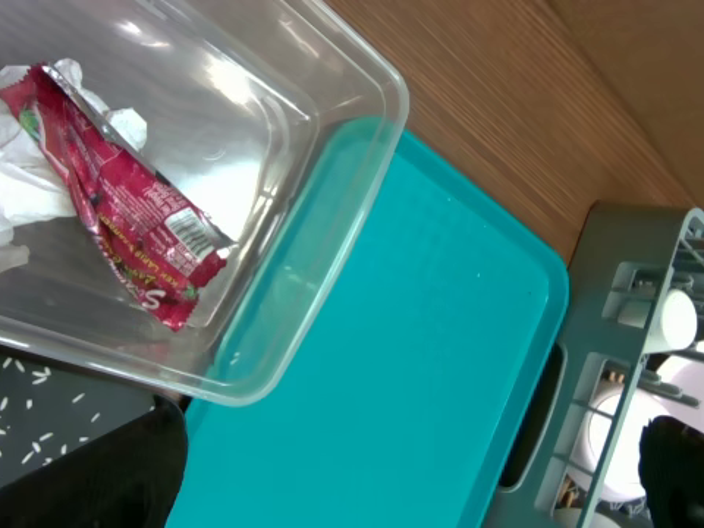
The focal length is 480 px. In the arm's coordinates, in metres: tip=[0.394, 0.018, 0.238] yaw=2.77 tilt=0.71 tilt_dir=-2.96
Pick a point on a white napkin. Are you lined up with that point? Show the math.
White napkin: pixel (5, 188)
Where the gripper would land if lowered vertically: (189, 290)
Error right in the picture ≈ -0.077 m
Error up in the picture ≈ 0.055 m
Picture right, in the arm's axes = (cos(yaw), sin(yaw)) = (cos(2.77), sin(2.77)) = (-0.932, 0.363)
Picture up, in the arm's axes = (-sin(yaw), cos(yaw)) = (-0.363, -0.932)
Move = error right × picture right + error up × picture up = -0.077 × (-0.932, 0.363) + 0.055 × (-0.363, -0.932) = (0.052, -0.079) m
Goal = tip + move = (0.394, 0.018) + (0.052, -0.079) = (0.446, -0.061) m
Length of the move = √(0.052² + (-0.079)²) = 0.095 m
Lined up (within 0.02 m)? 0.095 ≥ 0.02, so no
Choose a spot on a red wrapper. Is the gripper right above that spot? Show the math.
Red wrapper: pixel (154, 233)
Where the gripper would land if lowered vertically: (189, 290)
Error right in the picture ≈ -0.015 m
Error up in the picture ≈ 0.033 m
Picture right, in the arm's axes = (cos(yaw), sin(yaw)) = (cos(2.77), sin(2.77)) = (-0.932, 0.363)
Picture up, in the arm's axes = (-sin(yaw), cos(yaw)) = (-0.363, -0.932)
Move = error right × picture right + error up × picture up = -0.015 × (-0.932, 0.363) + 0.033 × (-0.363, -0.932) = (0.002, -0.036) m
Goal = tip + move = (0.394, 0.018) + (0.002, -0.036) = (0.396, -0.018) m
Length of the move = √(0.002² + (-0.036)²) = 0.036 m
Lined up (within 0.02 m)? 0.036 ≥ 0.02, so no
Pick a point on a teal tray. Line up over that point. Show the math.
Teal tray: pixel (370, 446)
Where the gripper would land if lowered vertically: (189, 290)
Error right in the picture ≈ 0.134 m
Error up in the picture ≈ -0.144 m
Picture right, in the arm's axes = (cos(yaw), sin(yaw)) = (cos(2.77), sin(2.77)) = (-0.932, 0.363)
Picture up, in the arm's axes = (-sin(yaw), cos(yaw)) = (-0.363, -0.932)
Move = error right × picture right + error up × picture up = 0.134 × (-0.932, 0.363) + (-0.144) × (-0.363, -0.932) = (-0.073, 0.183) m
Goal = tip + move = (0.394, 0.018) + (-0.073, 0.183) = (0.321, 0.201) m
Length of the move = √((-0.073)² + 0.183²) = 0.197 m
Lined up already (within 0.02 m)? 0.197 ≥ 0.02, so no
